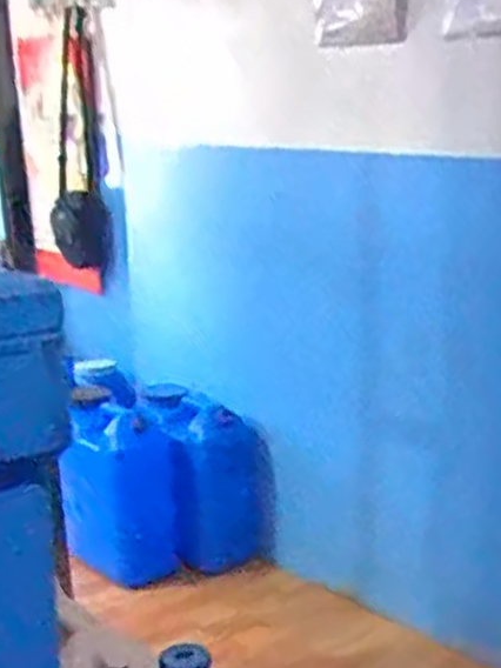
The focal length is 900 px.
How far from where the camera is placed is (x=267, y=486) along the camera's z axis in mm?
1906

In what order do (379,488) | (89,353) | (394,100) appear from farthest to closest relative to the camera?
(89,353)
(379,488)
(394,100)

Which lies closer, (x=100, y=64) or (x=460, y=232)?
(x=460, y=232)

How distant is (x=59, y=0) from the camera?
230.1 centimetres

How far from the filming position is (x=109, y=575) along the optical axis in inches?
78.57

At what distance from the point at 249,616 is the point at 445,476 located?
1.693 feet

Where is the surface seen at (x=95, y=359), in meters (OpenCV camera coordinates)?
(-0.374, 0.070, 2.241)

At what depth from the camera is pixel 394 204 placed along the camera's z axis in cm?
169.4

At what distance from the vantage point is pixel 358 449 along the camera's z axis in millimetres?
1833

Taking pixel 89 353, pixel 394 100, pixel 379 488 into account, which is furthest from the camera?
pixel 89 353

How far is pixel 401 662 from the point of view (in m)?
1.724

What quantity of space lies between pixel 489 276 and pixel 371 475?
1.531 feet

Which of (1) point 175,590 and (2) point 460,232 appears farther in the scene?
(1) point 175,590

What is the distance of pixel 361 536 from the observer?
187.2 centimetres

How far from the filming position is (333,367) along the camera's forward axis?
1.776 metres

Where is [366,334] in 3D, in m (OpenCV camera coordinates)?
(0.227, 0.005, 1.779)

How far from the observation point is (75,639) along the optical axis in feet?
3.530

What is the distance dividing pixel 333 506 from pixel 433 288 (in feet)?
1.626

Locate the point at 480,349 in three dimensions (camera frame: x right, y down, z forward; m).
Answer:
(0.475, 0.035, 1.857)

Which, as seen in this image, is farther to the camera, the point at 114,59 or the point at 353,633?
the point at 114,59

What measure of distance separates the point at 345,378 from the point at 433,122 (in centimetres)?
48.8

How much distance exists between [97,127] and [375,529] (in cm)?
129.7

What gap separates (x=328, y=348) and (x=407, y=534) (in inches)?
17.82
